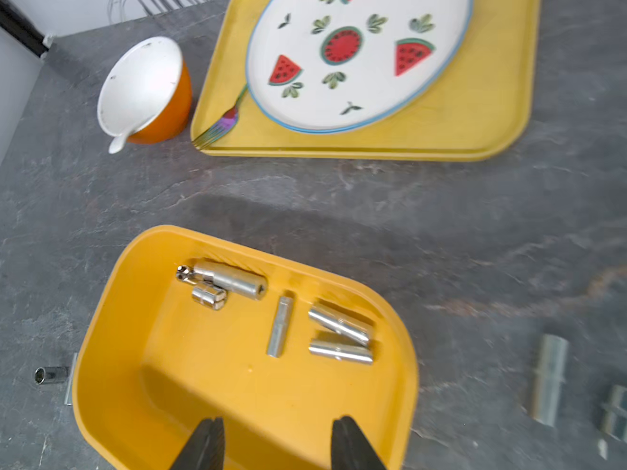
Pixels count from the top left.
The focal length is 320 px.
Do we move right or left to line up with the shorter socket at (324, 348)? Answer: right
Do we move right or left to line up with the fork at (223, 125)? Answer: left
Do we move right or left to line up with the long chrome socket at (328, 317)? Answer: right
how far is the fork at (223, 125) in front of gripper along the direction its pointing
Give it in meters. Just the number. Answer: 0.307
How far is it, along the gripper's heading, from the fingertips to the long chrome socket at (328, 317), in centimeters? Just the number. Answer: 13.2
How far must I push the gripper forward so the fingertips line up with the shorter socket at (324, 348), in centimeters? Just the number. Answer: 12.0
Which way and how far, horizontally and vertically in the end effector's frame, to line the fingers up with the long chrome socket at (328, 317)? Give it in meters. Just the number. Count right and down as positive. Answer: [0.038, 0.060]
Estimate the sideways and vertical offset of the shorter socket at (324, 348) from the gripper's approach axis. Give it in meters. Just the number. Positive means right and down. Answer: [0.035, 0.078]
